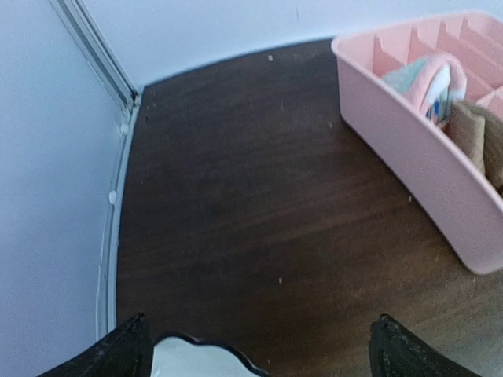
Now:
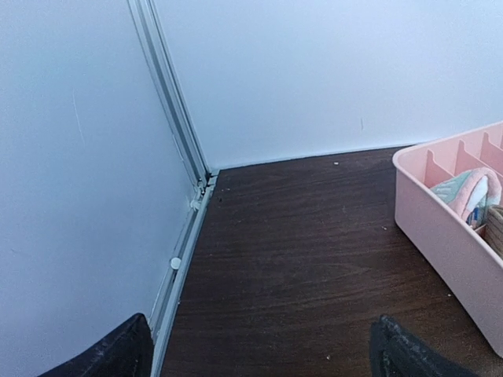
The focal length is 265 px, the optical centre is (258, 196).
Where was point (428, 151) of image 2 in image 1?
[375, 37]
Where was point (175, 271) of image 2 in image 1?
[113, 206]
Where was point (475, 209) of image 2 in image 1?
[436, 101]
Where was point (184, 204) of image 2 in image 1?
[114, 131]
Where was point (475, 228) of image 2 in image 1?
[436, 124]
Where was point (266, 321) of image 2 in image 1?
[208, 247]
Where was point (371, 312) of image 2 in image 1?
[322, 222]
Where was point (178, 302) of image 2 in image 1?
[118, 243]
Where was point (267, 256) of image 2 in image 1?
[200, 172]
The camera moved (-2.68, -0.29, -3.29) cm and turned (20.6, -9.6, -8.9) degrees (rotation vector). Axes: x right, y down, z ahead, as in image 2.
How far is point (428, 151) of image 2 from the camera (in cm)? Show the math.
Match in image 1: (375, 37)
Lens distortion: too large to triangulate
Depth by eye ≈ 25.5 cm
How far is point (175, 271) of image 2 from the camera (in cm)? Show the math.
Match in image 1: (113, 206)
Lens distortion: too large to triangulate
Depth by eye ≈ 32.1 cm
